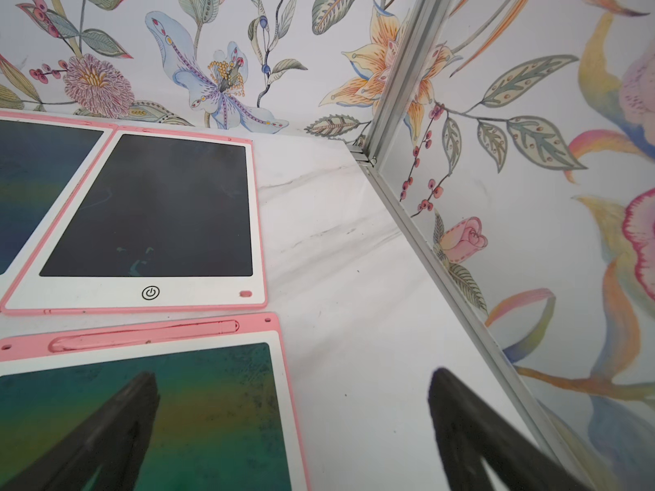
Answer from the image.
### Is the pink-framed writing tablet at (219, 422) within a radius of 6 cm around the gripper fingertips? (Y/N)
N.

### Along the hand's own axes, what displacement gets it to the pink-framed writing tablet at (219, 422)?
4.5 cm to the left, then 8.5 cm down, then 4.2 cm forward.

